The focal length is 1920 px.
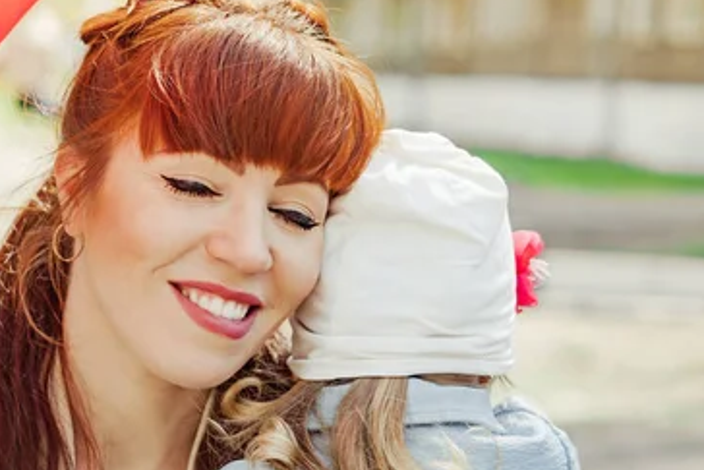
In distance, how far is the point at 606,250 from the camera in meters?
12.4

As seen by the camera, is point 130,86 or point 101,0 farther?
point 101,0

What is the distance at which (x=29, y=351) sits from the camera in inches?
100

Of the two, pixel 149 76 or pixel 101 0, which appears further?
pixel 101 0

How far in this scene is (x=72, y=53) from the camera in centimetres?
265

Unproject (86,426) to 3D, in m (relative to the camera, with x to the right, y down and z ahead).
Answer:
(-0.35, 0.25, 2.56)

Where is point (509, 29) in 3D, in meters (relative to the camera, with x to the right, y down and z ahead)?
(2.03, -2.63, 24.69)

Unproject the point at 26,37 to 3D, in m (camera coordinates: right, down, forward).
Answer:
(-1.88, -1.14, 11.19)

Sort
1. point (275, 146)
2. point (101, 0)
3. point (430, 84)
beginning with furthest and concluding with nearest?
point (430, 84)
point (101, 0)
point (275, 146)

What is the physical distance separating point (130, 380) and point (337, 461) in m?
0.37

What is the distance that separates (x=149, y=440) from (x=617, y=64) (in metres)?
19.7

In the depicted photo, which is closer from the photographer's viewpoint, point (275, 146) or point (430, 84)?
point (275, 146)

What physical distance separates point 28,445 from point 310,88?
1.94ft

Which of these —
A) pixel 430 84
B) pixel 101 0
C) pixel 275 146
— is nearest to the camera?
pixel 275 146

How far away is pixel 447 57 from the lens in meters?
26.0

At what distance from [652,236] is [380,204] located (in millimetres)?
10995

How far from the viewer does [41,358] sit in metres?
2.55

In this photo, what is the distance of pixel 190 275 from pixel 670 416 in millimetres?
5244

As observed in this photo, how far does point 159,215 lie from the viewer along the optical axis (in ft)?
7.87

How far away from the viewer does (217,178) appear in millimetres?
2403

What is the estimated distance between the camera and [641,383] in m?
8.06

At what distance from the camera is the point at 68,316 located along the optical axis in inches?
102

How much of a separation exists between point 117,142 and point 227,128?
177 millimetres
